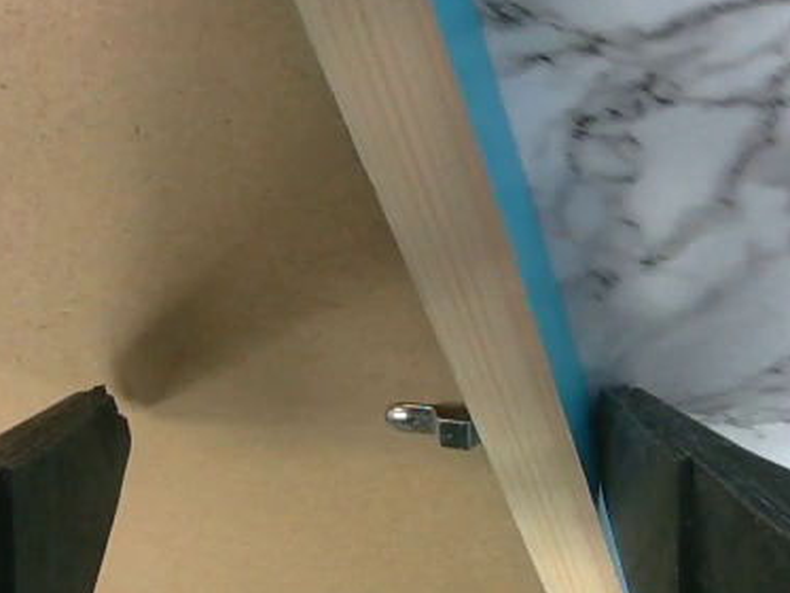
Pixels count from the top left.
### In order to align with the small metal clip located at (450,422), should the arm translate left or right?
1) left 2) right
2

### Does reaching the brown board located at (30,151) mean moving the hand left or right?
1) left 2) right
1

### Guess how far the brown board located at (30,151) is from the lens.
1) 6 cm 2) 3 cm 3) 13 cm
3

